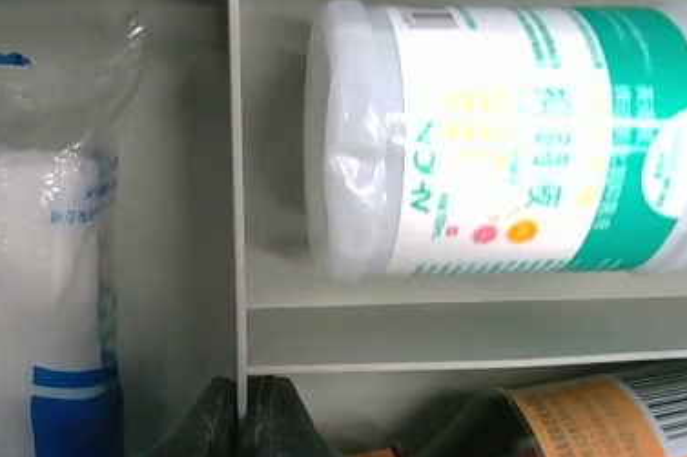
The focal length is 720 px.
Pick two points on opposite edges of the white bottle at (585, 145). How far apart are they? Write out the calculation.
True size ≈ 4.3 cm
Edges: (585, 8), (585, 270)
Size in the image = 270 − 8 = 262 px
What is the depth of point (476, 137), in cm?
10.5
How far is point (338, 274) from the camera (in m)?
0.12
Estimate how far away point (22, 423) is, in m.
0.13
